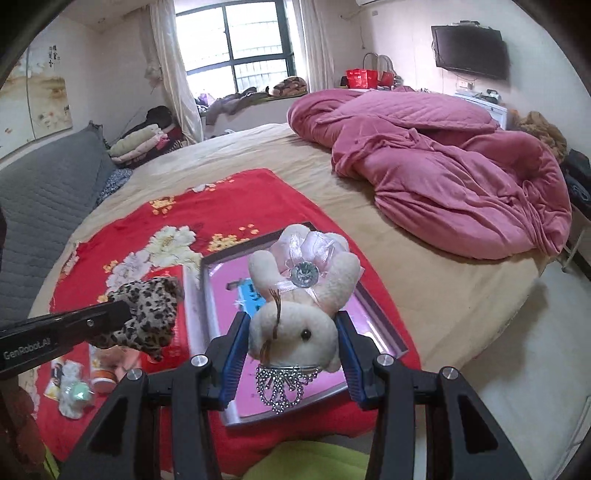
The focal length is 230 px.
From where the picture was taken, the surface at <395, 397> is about 0.056 m away.
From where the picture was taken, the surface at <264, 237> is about 0.431 m away.
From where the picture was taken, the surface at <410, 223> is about 0.400 m away.
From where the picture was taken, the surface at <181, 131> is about 2.003 m away.
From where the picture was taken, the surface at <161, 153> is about 1.575 m away.
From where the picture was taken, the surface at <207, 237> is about 0.510 m away.
